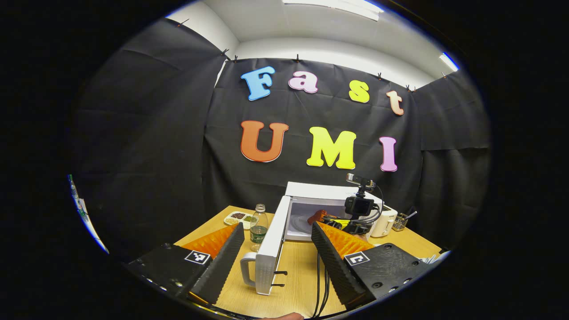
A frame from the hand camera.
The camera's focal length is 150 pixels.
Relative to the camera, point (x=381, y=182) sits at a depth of 83.8 centimetres.
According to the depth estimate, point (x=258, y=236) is 39.7 centimetres from the camera.
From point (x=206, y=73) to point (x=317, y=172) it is 110.5 centimetres.
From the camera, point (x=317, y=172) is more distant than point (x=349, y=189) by 23.4 centimetres.
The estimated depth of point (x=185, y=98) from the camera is 62.6 centimetres.
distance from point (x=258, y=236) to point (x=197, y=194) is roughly 63.2 centimetres
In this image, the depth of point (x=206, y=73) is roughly 69.3 centimetres.
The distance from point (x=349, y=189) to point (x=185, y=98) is 111.0 centimetres.
